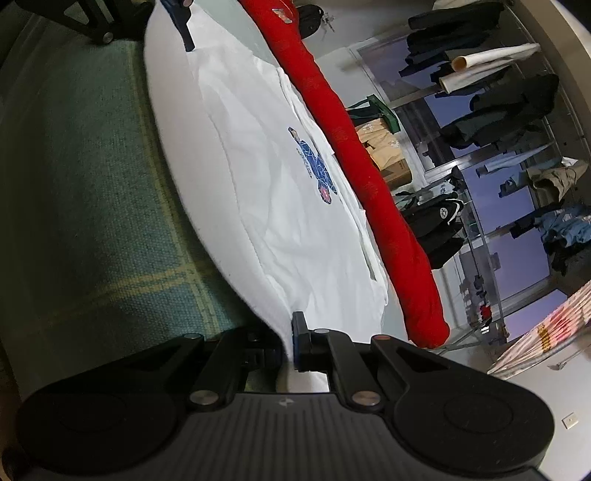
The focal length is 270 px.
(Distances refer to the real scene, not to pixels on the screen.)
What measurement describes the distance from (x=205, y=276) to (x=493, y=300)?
2810 millimetres

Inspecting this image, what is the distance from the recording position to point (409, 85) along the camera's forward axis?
6.709 feet

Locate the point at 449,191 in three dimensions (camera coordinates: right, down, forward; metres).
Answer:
(1.167, -0.468, 1.699)

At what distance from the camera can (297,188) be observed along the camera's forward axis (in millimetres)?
218

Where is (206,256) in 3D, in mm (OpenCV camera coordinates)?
(-32, 0, 105)

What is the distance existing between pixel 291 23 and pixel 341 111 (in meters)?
0.519

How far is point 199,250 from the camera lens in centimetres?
10.4

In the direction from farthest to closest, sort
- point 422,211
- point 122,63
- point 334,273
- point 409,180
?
point 409,180 → point 422,211 → point 334,273 → point 122,63

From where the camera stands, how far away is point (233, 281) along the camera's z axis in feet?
0.341

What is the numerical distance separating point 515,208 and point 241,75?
9.262 feet

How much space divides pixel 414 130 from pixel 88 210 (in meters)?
2.685

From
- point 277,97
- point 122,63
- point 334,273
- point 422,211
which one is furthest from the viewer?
point 422,211

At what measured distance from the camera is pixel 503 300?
83.47 inches

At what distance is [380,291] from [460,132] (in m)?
1.859

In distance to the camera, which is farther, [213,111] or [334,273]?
[334,273]

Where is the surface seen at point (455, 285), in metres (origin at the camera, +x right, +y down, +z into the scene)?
(1.594, 0.272, 2.246)

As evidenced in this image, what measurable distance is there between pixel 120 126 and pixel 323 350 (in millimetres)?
121

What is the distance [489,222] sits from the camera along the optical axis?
2069 mm

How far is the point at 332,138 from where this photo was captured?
0.758 meters

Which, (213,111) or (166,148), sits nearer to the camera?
(166,148)

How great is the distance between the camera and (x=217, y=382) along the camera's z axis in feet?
0.208

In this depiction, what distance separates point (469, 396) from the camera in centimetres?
5.0

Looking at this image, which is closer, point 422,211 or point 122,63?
point 122,63
